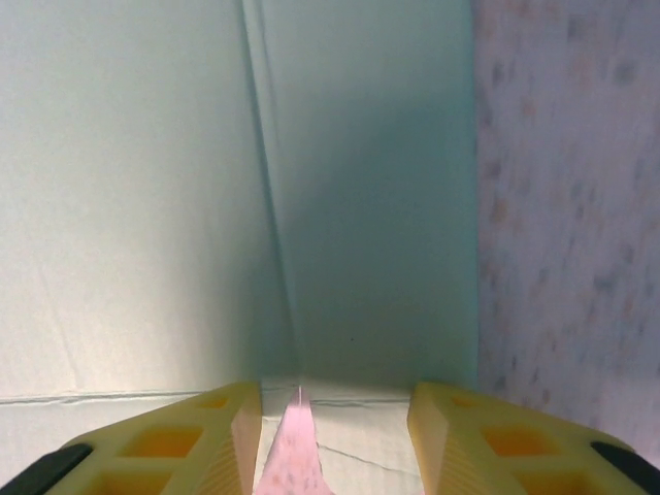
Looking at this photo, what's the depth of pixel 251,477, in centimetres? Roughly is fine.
9 centimetres
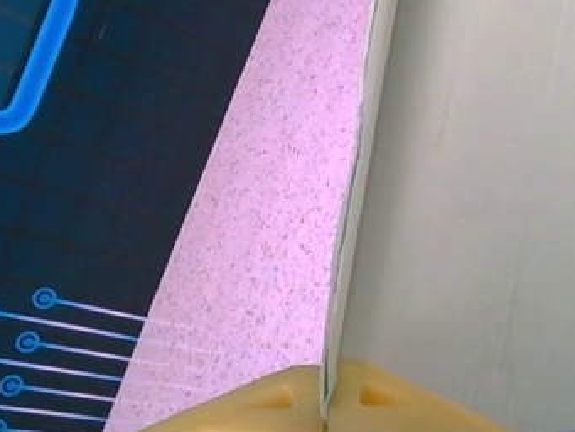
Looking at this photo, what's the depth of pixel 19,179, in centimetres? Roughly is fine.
49 centimetres
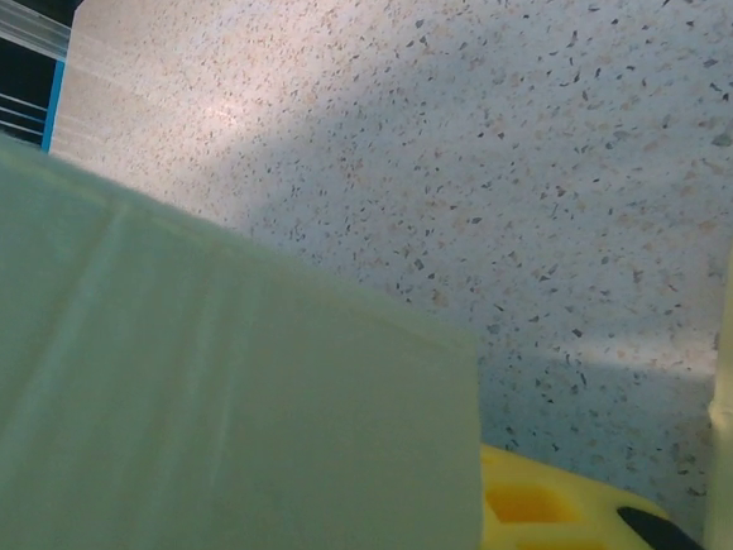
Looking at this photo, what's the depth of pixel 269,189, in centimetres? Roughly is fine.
27 centimetres
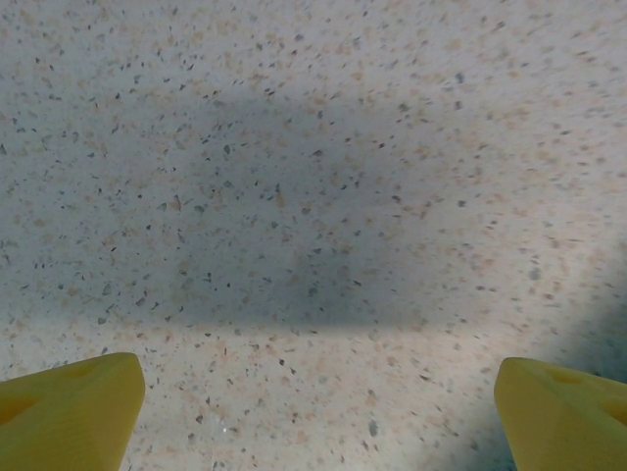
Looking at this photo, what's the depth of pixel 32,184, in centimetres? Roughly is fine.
15 centimetres
